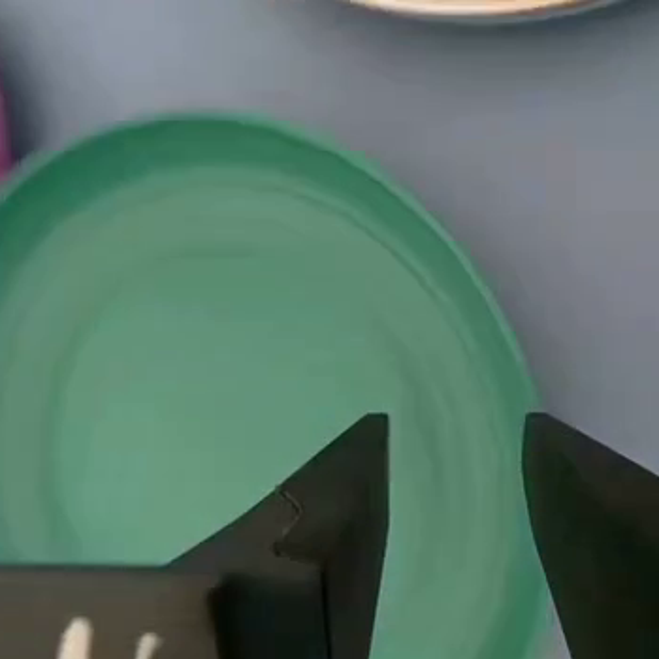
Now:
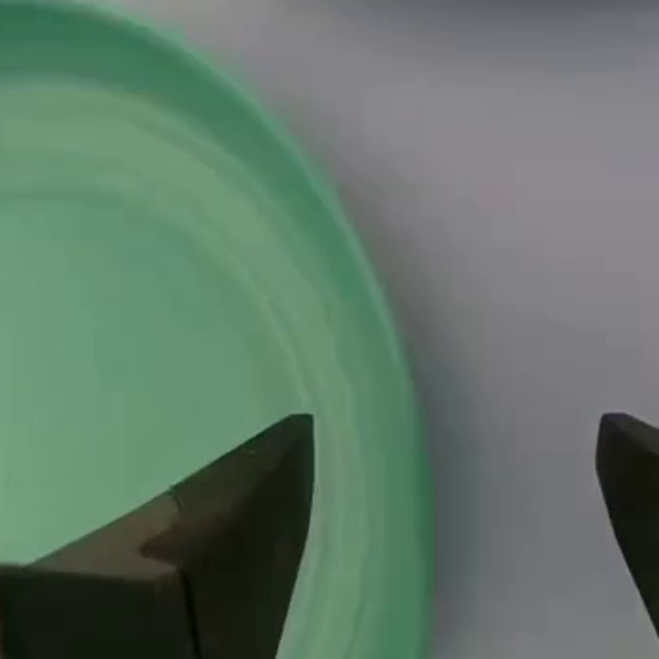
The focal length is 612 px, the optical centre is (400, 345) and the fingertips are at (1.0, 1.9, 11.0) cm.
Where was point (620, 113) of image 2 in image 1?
[625, 123]
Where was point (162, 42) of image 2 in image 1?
[284, 130]
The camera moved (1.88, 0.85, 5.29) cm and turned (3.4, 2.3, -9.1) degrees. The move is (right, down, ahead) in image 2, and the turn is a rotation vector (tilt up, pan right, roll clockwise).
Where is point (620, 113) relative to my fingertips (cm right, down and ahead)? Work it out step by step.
Same point in image 1: (625, 123)
Lens distortion: small
Corrected for the turn = (625, 123) rotated by (-3.4, -2.3, 9.1) degrees = (622, 201)
Shift in y = 201 - 113 = 88 px
Pixels from centre = 201 - 345 = -144 px
Depth = (focal length * move down - pixels from centre * move ahead) / shift = (612 * 0.85 - (-144) * 5.29) / 88 = (520.2 - (-761.76)) / 88 = 1281.96 / 88 = 14.6 cm
Right of the camera = (x - centre x) * depth / focal length = (620 - 400) * 14.6 / 612 = 5.2 cm
Down from the camera = (y - centre y) * depth / focal length = (113 - 345) * 14.6 / 612 = -5.5 cm
From the fingertips = (right, down, depth) - fingertips = (5.2, -5.5, 14.6) - (1.0, 1.9, 11.0) = (4.2, -7.4, 3.6) cm
Between the fingers? no
